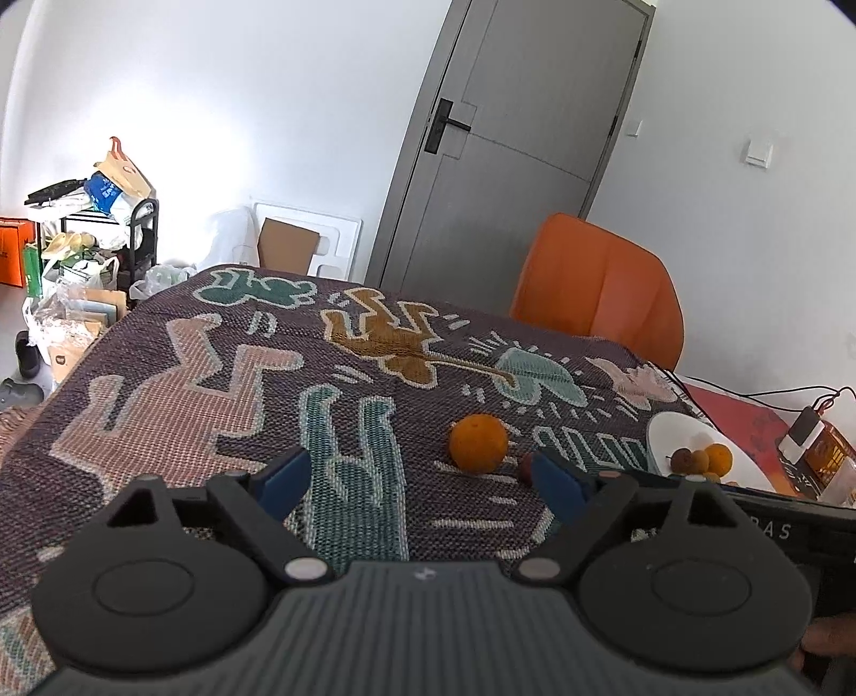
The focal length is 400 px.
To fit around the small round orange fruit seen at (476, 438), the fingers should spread 1.6 in.
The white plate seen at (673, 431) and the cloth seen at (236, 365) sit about 16.4 in from each other.
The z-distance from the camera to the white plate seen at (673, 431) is 13.8 in.
